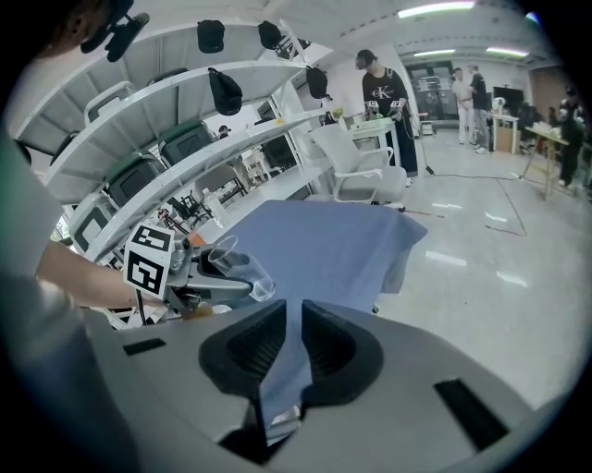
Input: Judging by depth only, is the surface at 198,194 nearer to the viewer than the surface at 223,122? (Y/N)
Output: Y.
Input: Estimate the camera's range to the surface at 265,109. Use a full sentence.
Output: The surface at 265,109 sits 10.8 feet from the camera.
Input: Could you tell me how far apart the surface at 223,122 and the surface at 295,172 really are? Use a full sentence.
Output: The surface at 295,172 lies at a distance from the surface at 223,122 of about 11.0 feet.
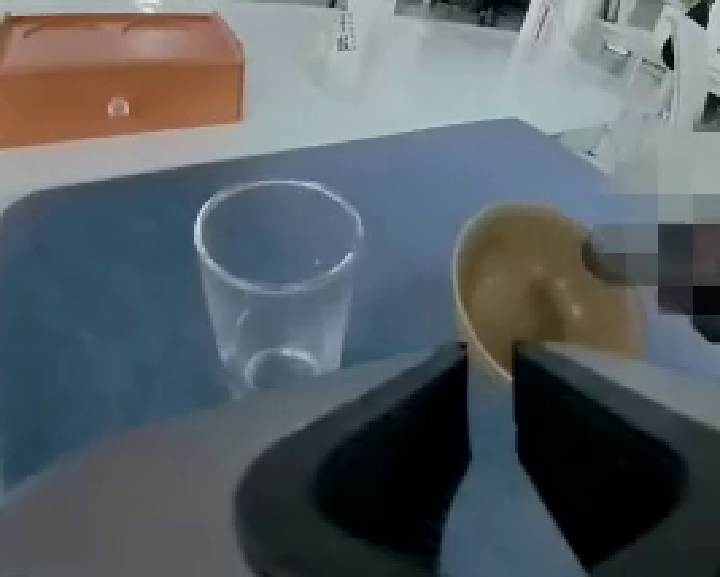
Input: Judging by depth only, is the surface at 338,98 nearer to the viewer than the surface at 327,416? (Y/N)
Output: N.
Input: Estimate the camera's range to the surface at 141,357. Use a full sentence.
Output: The surface at 141,357 sits 0.8 feet from the camera.
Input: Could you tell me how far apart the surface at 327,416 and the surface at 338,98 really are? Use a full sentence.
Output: The surface at 338,98 lies at a distance from the surface at 327,416 of about 1.6 feet.
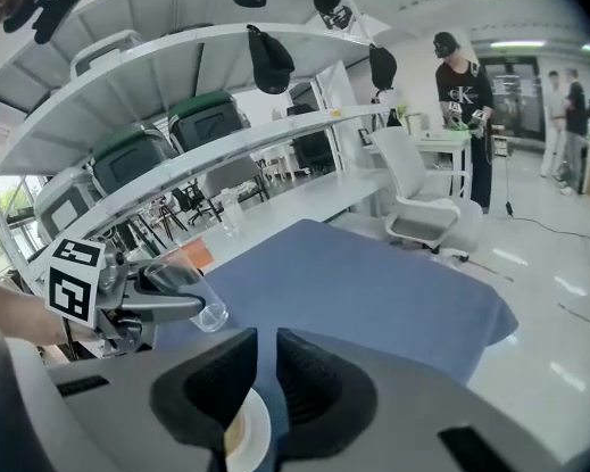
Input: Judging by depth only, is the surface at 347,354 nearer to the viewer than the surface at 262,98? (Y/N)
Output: Y.
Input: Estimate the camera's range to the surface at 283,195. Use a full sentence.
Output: The surface at 283,195 sits 4.1 feet from the camera.
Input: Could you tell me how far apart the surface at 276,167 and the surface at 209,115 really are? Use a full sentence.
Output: The surface at 209,115 lies at a distance from the surface at 276,167 of about 11.7 feet.
